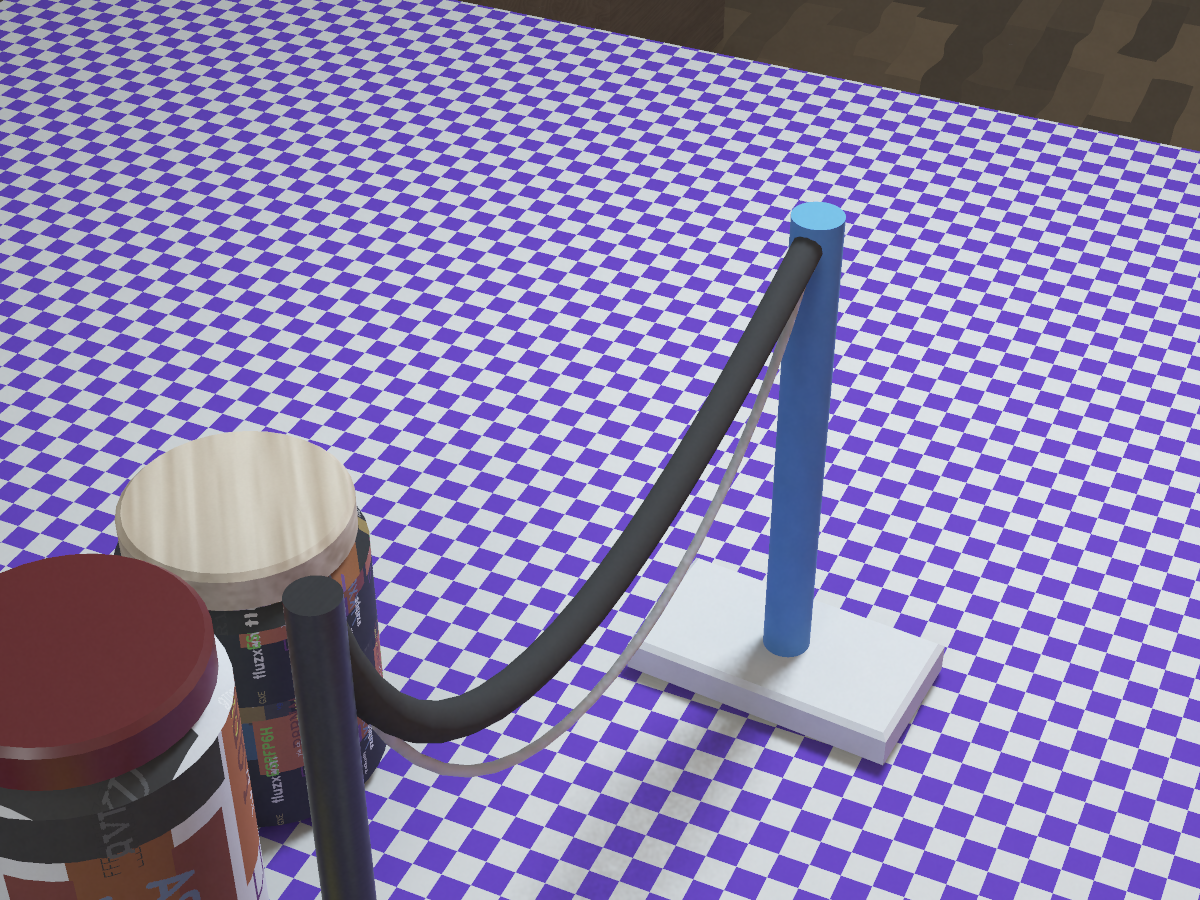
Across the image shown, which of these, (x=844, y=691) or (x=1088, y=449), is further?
(x=1088, y=449)

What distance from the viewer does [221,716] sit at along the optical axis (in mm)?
519

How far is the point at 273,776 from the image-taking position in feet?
2.094

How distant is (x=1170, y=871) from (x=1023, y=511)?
18.3 centimetres

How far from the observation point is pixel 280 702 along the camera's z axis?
2.035ft

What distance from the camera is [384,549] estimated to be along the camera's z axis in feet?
2.530

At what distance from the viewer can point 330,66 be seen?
109.3 centimetres

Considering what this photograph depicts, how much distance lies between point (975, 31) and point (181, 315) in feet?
6.583

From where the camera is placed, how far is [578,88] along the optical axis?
1072 millimetres

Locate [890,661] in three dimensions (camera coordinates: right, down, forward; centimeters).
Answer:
(10.2, 7.4, 70.0)

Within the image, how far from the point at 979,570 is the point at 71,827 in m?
0.386

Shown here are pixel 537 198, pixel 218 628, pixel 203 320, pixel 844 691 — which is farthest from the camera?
pixel 537 198

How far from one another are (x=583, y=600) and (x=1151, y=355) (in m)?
0.431

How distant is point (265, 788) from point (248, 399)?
24.9cm

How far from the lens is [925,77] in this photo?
8.545 feet

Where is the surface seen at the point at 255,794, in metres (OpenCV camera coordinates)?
(-0.111, 0.111, 0.642)

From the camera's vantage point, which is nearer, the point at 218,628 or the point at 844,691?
the point at 218,628

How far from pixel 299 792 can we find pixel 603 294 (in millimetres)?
337

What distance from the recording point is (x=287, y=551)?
23.60 inches

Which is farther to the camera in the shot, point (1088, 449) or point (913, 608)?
point (1088, 449)

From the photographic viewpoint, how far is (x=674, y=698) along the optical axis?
70.7 centimetres

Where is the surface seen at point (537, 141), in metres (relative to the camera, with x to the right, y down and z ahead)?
(-0.032, -0.159, 1.026)

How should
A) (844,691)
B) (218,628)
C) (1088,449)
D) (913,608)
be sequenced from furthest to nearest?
(1088,449) → (913,608) → (844,691) → (218,628)
